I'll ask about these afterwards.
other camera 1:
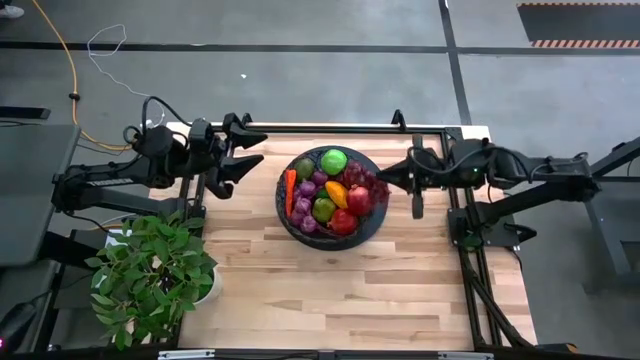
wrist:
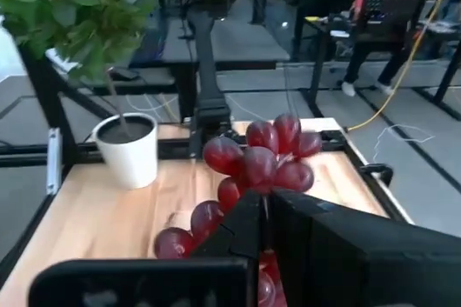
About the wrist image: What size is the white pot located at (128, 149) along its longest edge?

It's about 170 mm long.

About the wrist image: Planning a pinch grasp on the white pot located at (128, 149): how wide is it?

About 118 mm.

